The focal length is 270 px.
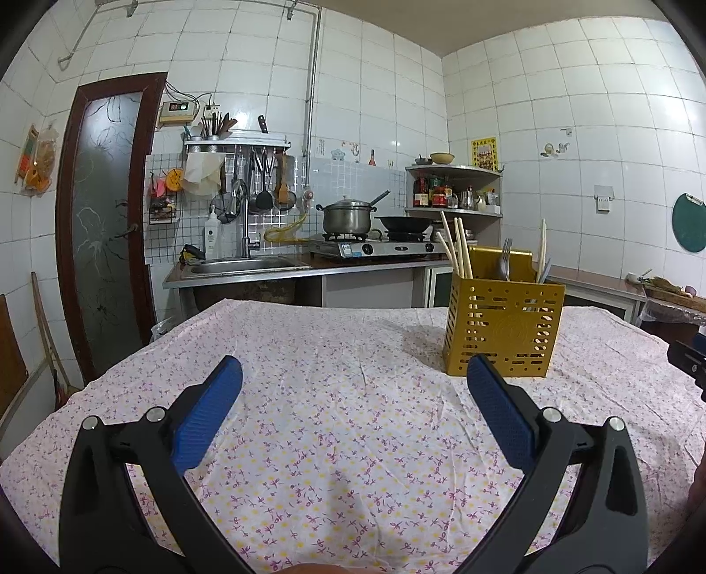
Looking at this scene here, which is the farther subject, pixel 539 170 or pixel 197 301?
pixel 539 170

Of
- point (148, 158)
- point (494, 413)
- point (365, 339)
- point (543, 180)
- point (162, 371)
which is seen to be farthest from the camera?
point (543, 180)

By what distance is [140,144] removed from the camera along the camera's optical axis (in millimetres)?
997

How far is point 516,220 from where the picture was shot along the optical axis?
172.6 cm

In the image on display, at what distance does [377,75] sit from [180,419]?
2.291 m

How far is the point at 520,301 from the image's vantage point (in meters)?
0.291

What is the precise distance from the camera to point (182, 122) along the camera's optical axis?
1.087 m

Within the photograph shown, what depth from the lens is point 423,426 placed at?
0.231m

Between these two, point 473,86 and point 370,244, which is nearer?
point 370,244

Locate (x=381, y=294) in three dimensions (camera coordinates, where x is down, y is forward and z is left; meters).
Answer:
(0.060, 1.331, -0.139)

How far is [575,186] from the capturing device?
1.268 meters

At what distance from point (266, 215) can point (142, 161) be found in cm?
81.4

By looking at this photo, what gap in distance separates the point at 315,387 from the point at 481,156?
2255mm

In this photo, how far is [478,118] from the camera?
1.819 m

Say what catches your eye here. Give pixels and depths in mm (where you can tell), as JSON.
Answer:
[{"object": "sink counter", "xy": [247, 267]}, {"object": "yellow perforated utensil holder", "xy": [503, 329], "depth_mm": 302}, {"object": "door", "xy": [104, 221]}, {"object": "floral tablecloth", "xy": [336, 398], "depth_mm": 277}, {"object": "pot", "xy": [347, 217], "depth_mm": 1310}]

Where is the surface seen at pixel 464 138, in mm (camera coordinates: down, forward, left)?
(-1248, 1993, -976)

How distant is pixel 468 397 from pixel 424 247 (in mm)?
1257

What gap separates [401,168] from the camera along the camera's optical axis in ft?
6.318
